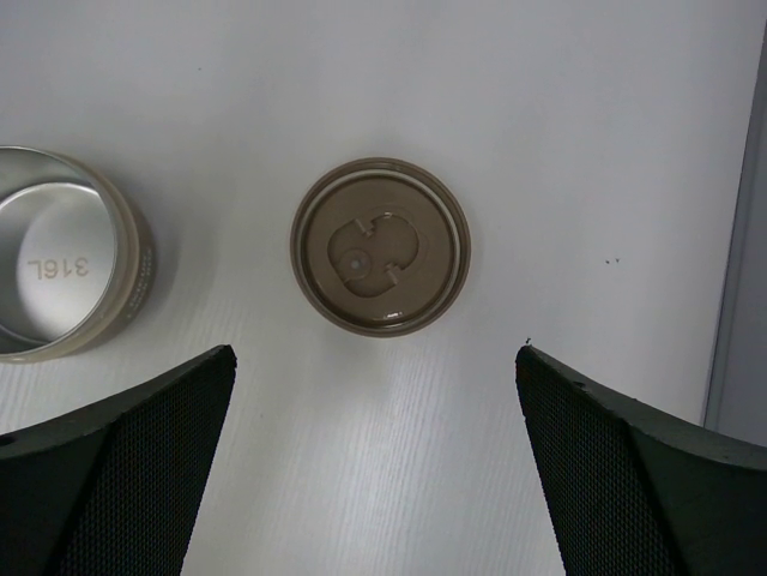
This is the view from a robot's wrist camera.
Estimate depth: the brown lid @ (379, 243). I need it in cm. -> Approximately 30.8 cm
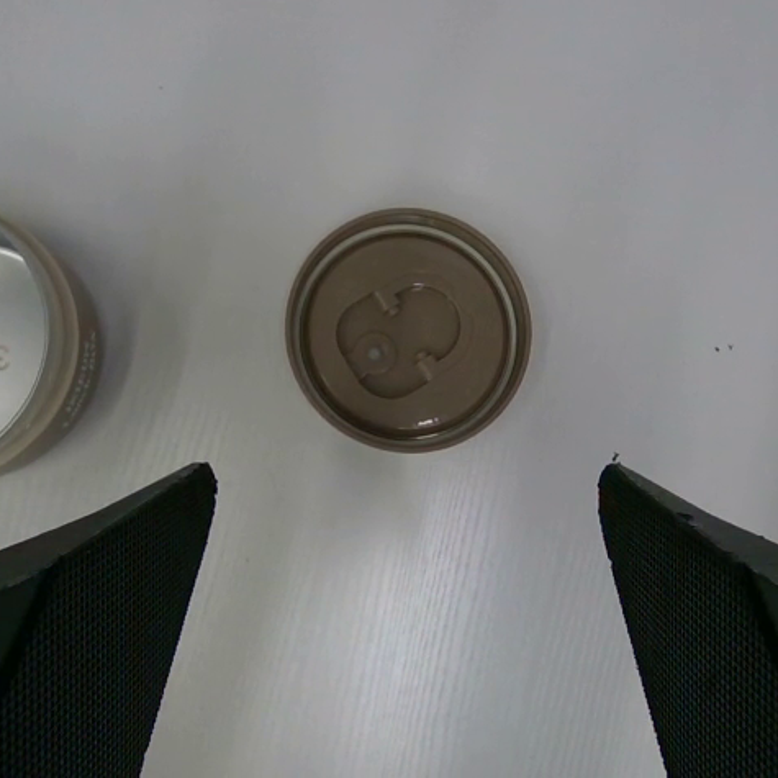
Estimate depth: the brown lid @ (408, 318). I need it in cm. -> Approximately 30.9 cm
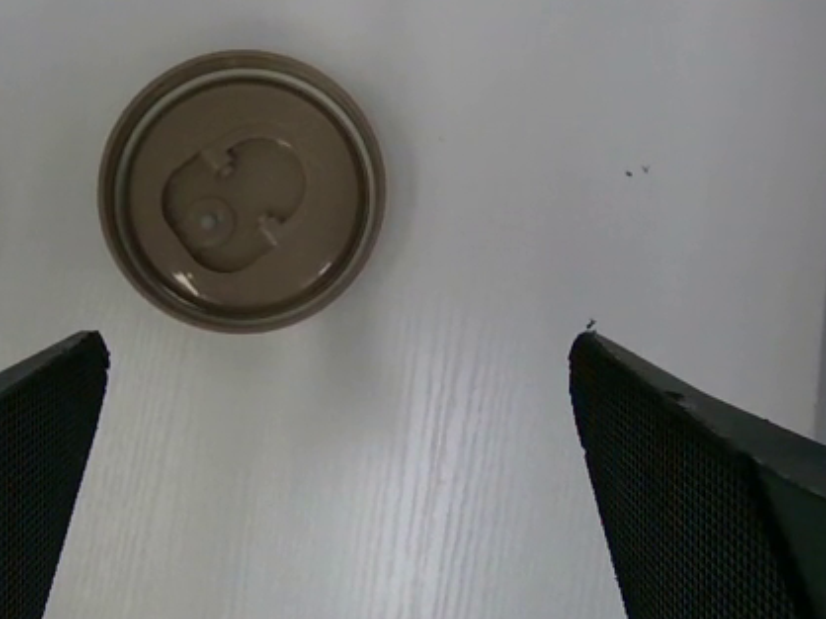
Estimate depth: the brown lid @ (240, 194). I need it in cm. -> Approximately 32.8 cm
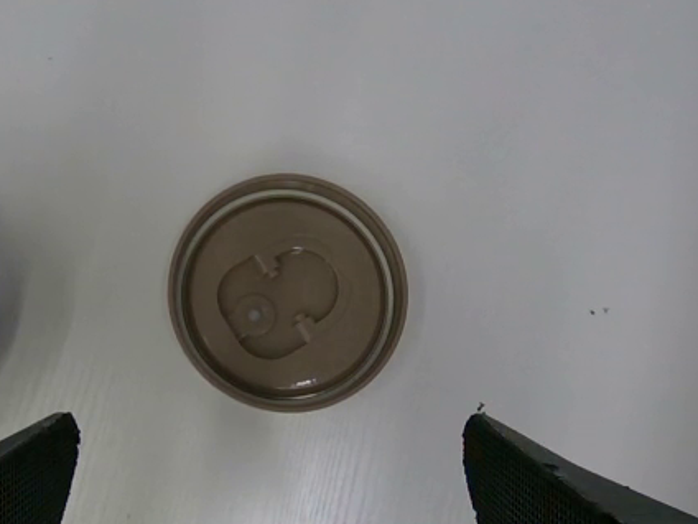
Estimate depth: the brown lid @ (287, 285). I need it in cm. -> Approximately 31.9 cm
